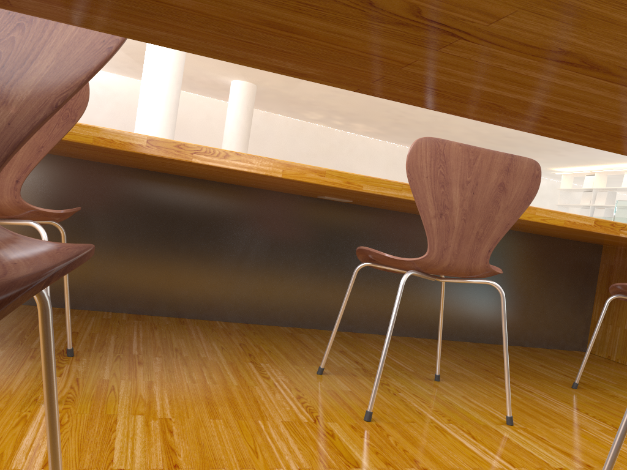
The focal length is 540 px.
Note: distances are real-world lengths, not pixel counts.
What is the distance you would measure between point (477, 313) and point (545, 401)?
89 centimetres

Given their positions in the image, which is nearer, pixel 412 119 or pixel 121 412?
pixel 121 412

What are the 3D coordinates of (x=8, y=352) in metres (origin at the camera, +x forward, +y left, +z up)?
(1.41, 0.79, -0.30)

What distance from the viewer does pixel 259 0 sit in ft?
0.96

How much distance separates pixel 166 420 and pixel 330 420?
0.37m

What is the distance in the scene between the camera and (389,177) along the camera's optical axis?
11.6m

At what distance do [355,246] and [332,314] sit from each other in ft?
1.02

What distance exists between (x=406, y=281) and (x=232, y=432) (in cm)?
148

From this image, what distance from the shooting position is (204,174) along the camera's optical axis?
1848mm

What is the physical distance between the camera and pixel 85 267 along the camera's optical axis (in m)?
2.03

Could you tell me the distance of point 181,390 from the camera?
131cm

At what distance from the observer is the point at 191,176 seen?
207 centimetres

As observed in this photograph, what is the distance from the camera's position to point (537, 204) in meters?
12.8

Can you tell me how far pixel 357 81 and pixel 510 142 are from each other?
9.99 m

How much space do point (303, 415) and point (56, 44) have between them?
0.98 m

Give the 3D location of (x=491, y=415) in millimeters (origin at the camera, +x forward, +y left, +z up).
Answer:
(1474, -483, -491)

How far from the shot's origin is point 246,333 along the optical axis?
2.04m

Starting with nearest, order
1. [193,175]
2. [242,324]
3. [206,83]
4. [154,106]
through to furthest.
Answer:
1. [193,175]
2. [242,324]
3. [154,106]
4. [206,83]

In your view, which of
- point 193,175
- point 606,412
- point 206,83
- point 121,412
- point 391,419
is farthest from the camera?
point 206,83

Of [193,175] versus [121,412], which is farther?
[193,175]

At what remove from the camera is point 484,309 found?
2587 mm

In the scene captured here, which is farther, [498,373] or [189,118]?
[189,118]

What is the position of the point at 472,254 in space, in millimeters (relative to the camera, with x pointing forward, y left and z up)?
(1390, -407, -49)
